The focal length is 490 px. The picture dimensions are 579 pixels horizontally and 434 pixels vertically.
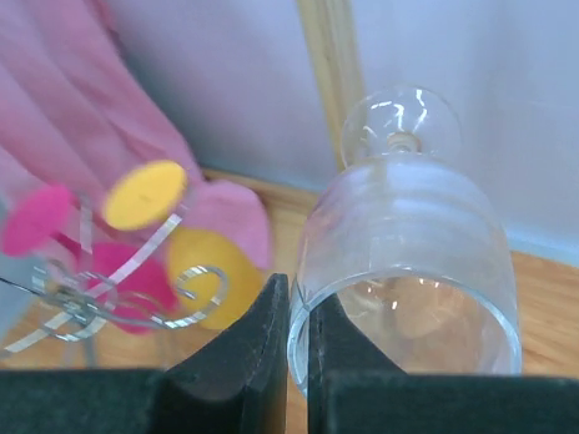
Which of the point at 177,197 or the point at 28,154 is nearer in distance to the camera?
the point at 177,197

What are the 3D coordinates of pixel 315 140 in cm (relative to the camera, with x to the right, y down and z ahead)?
(4.0, -11.8, 74.9)

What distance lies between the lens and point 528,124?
0.539 m

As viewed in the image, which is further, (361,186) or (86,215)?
(86,215)

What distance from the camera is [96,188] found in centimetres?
63.2

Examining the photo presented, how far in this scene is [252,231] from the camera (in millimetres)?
781

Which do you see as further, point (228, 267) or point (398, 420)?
point (228, 267)

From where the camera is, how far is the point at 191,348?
699 millimetres

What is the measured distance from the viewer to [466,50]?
51.1 cm

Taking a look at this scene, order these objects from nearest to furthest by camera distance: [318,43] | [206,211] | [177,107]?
[318,43] → [206,211] → [177,107]

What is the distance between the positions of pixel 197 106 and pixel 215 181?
133 millimetres

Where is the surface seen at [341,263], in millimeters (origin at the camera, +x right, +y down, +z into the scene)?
(14, 12, 126)

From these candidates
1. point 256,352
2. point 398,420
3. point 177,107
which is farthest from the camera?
point 177,107

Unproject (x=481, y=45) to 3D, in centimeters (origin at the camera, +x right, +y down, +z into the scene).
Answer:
(20.1, -18.0, 49.7)

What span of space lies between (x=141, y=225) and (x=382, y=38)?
1.138 ft

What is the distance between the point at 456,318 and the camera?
0.146m

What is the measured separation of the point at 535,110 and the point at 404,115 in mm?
337

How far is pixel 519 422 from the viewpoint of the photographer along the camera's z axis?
30 millimetres

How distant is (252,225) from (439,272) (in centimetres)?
67.3

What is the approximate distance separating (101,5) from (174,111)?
0.200 meters

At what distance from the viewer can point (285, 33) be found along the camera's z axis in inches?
24.35

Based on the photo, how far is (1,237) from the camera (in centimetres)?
43.9

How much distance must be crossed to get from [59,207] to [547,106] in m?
0.498
